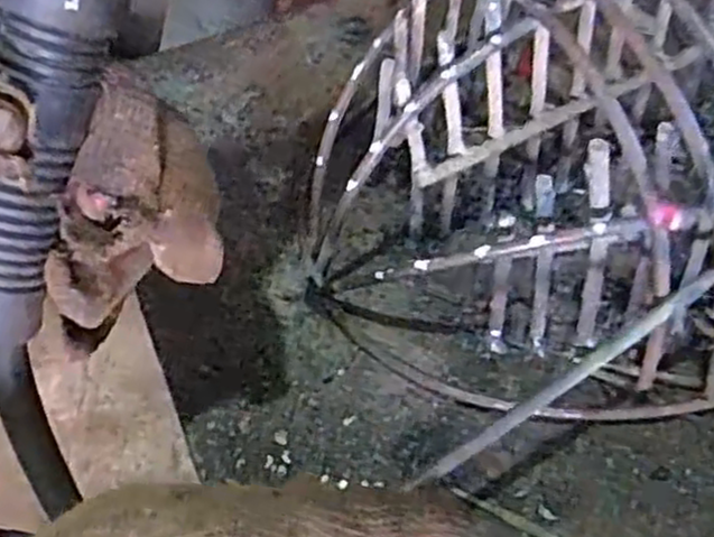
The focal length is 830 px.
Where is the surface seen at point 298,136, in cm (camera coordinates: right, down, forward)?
(-3.0, -6.8, 42.4)

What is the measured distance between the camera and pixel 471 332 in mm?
342

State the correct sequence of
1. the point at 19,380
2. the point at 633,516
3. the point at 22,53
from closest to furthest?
the point at 22,53
the point at 19,380
the point at 633,516

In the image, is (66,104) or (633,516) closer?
(66,104)

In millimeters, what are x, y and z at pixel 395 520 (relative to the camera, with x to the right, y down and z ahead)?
(10, 67, 219)

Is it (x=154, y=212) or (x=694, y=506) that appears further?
(x=694, y=506)

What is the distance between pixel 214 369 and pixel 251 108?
165 mm

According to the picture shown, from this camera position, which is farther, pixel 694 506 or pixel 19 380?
pixel 694 506

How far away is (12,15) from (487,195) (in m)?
0.215

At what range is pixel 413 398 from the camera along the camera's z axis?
32.4cm

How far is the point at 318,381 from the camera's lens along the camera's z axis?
0.330m

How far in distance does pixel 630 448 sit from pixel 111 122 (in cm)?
21.4

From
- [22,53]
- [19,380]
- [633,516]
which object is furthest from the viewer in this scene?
[633,516]

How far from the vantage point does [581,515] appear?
290mm

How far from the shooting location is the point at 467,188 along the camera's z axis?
0.366 m

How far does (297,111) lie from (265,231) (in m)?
0.084

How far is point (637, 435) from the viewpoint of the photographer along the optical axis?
1.011 ft

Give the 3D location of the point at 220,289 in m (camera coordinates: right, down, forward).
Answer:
(-0.060, 0.009, 0.360)

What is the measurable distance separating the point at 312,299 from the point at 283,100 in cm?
13.7

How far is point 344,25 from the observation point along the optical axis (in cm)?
47.9

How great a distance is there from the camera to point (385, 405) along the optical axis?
32.3cm

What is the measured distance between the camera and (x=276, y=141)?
0.421m

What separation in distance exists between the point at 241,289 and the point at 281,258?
0.026 metres
